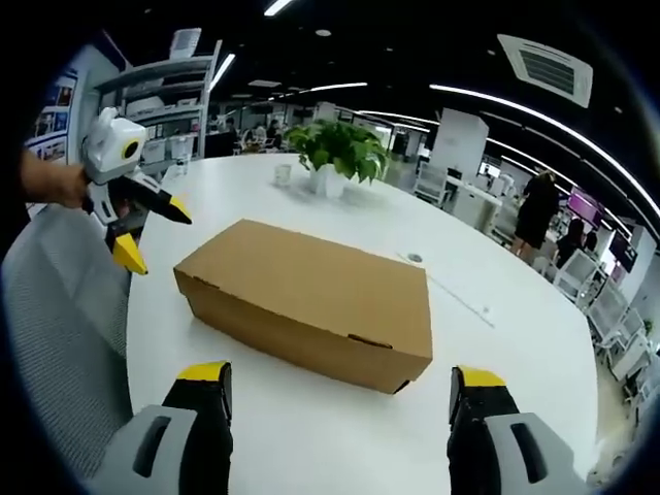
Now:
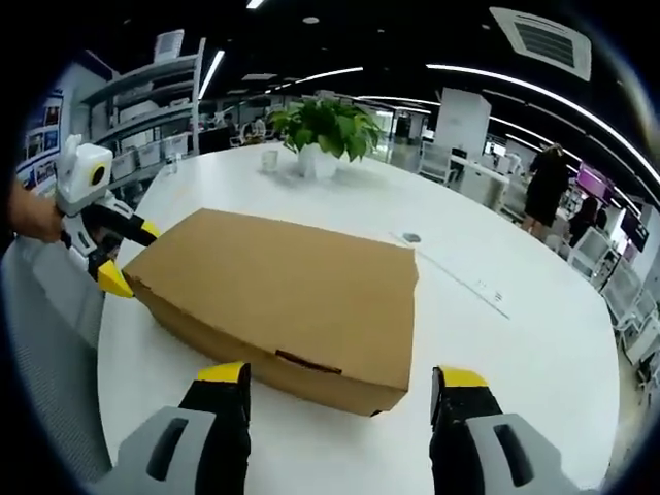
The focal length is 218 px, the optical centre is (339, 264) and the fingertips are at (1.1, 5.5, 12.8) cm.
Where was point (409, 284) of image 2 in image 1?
[422, 292]
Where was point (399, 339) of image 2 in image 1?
[422, 328]
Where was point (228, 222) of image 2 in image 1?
[262, 232]
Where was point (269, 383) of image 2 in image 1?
[304, 365]
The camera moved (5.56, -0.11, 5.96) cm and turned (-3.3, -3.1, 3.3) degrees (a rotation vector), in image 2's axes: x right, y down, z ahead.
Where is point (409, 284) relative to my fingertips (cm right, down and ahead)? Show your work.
In image 1: (422, 292)
Lens distortion: too large to triangulate
Depth ≈ 17.9 cm
Right of the camera ≈ 6.0 cm
Down from the camera ≈ 1.7 cm
From the fingertips = (right, down, depth) − fingertips = (6.0, 1.7, 17.9) − (1.1, 5.5, 12.8) = (4.9, -3.8, 5.1) cm
Would closing now pinch that exact spot? no
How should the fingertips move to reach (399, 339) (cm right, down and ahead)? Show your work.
In image 1: (422, 328)
Lens distortion: too large to triangulate
Depth ≈ 13.3 cm
Right of the camera ≈ 3.9 cm
Down from the camera ≈ 4.9 cm
From the fingertips = (right, down, depth) − fingertips = (3.9, 4.9, 13.3) − (1.1, 5.5, 12.8) = (2.8, -0.6, 0.5) cm
Would closing now pinch that exact spot? maybe
